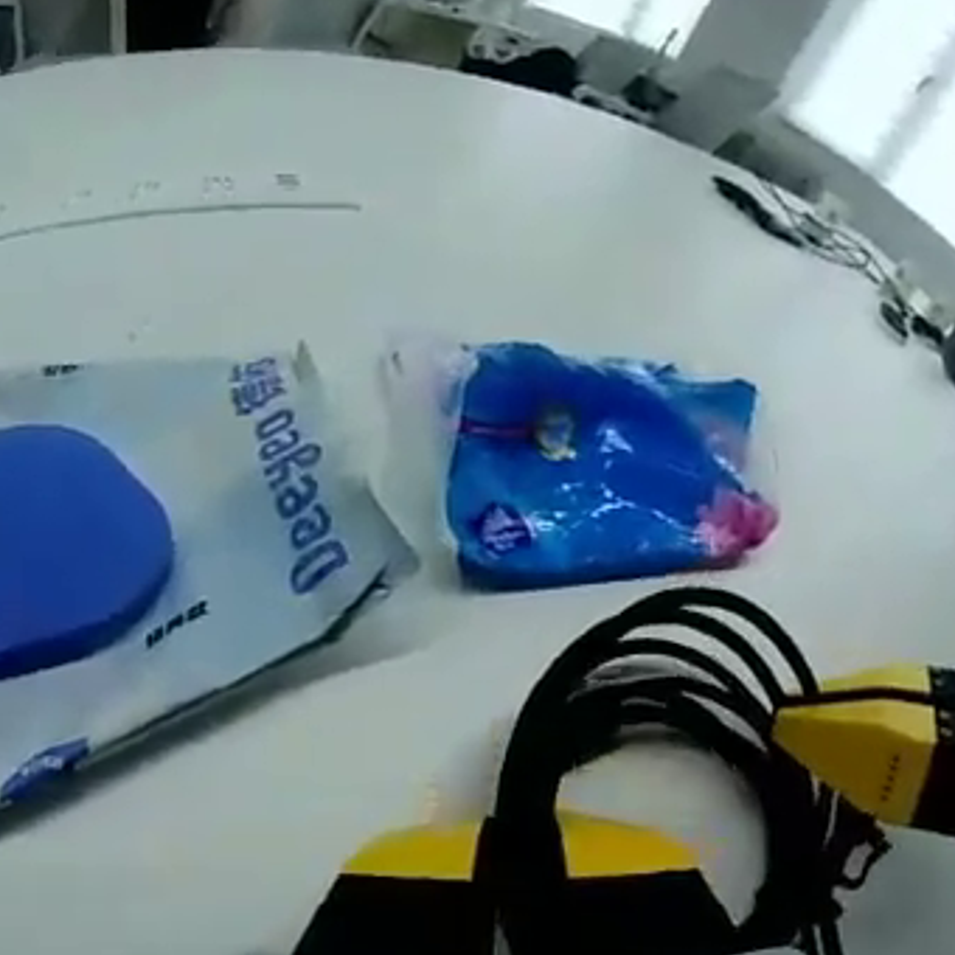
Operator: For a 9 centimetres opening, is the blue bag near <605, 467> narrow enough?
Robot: Yes.
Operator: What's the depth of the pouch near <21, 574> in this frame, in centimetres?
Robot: I'd say 10.9 centimetres.
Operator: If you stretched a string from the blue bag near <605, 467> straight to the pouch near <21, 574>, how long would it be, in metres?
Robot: The distance is about 0.181 metres.
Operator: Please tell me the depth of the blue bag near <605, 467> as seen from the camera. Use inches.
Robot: 7.9 inches.
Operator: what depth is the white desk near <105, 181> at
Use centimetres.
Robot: 23.3 centimetres or so.
